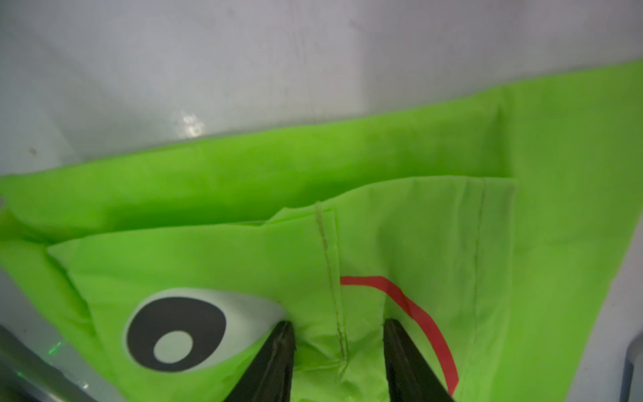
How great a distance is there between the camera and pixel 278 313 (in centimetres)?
8.9

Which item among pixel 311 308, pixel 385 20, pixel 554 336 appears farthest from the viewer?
pixel 554 336

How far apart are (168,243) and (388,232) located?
77 mm

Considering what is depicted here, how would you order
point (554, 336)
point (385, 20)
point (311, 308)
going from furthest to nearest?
point (554, 336) > point (311, 308) > point (385, 20)

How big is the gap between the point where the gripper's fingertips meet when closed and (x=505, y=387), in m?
0.121

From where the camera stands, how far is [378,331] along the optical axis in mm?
95

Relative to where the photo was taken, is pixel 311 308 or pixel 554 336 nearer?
pixel 311 308

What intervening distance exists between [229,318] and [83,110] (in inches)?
3.08

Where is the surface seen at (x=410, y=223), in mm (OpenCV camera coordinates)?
(31, 8, 84)

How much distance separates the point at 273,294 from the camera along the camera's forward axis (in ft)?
0.283

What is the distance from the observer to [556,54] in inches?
3.10

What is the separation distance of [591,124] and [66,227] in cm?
19.4

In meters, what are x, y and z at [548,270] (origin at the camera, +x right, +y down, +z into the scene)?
(0.105, 0.031, 0.108)

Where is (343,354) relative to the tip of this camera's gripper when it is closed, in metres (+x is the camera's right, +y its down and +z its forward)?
(0.006, 0.011, 0.001)

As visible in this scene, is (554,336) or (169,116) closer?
(169,116)

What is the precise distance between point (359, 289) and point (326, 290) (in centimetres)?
1.3

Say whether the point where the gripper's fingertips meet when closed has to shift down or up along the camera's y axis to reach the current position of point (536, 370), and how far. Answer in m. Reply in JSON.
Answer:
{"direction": "down", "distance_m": 0.041}

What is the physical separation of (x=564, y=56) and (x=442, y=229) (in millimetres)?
71

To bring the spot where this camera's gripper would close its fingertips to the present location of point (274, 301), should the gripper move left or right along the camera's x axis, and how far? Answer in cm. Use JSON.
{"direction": "left", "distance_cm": 2.1}

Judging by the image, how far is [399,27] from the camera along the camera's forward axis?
69mm

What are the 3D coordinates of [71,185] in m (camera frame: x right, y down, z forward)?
(-0.080, -0.005, 0.070)

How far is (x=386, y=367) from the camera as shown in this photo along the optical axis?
3.52 inches

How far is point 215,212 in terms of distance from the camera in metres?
0.079

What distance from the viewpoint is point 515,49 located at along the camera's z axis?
7.6 centimetres

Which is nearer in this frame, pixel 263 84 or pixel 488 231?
pixel 263 84

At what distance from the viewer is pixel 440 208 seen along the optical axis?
8.3 cm
